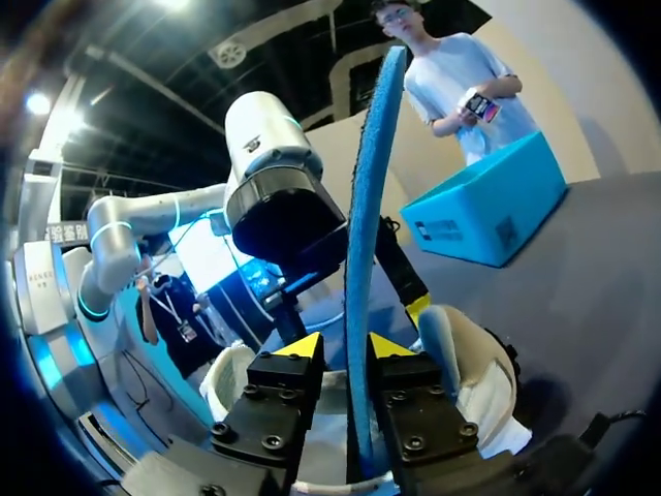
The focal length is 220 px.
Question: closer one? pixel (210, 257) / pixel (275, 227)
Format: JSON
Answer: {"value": "pixel (275, 227)"}

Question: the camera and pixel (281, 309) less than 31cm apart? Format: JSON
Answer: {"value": true}

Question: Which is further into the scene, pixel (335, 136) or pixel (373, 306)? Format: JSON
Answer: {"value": "pixel (335, 136)"}

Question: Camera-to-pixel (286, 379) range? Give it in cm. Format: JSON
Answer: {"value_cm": 7.1}

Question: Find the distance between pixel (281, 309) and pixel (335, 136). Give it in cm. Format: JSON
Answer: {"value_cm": 199.4}

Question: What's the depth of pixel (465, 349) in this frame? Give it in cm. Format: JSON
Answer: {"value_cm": 8.2}

